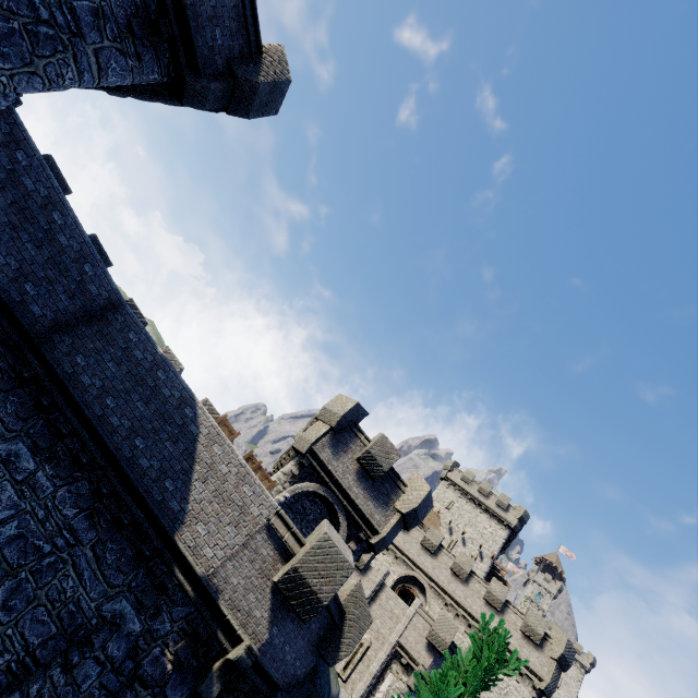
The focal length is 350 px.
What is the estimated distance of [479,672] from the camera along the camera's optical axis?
628cm

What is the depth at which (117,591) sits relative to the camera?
345 inches

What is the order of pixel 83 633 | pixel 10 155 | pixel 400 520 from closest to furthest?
pixel 83 633 → pixel 10 155 → pixel 400 520

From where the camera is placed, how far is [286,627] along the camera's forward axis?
31.3 ft

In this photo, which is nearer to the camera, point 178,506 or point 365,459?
point 178,506

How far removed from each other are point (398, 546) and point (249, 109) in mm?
32865

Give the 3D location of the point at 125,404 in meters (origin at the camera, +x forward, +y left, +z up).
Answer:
(10.21, 6.53, -1.61)

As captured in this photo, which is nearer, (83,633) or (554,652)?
(83,633)

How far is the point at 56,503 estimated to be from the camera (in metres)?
9.09

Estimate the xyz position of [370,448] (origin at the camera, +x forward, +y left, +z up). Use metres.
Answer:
(16.25, -0.99, -4.65)

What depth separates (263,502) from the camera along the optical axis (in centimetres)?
1036

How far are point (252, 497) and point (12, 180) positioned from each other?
34.9 ft

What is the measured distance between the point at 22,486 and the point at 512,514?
49493 millimetres

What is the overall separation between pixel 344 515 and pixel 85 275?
517 inches

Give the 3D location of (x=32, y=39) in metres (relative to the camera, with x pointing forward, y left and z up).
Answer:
(7.25, 6.58, 6.42)

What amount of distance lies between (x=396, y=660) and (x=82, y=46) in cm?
3189

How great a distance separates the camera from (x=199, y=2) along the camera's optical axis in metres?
8.59

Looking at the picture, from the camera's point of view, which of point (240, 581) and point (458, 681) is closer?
point (458, 681)

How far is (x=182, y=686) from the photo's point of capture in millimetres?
8203

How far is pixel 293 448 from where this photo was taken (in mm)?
16172

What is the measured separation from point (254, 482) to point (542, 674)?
2868 centimetres

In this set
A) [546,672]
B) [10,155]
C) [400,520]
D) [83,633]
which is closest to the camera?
[83,633]

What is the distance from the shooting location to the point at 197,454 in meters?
10.3
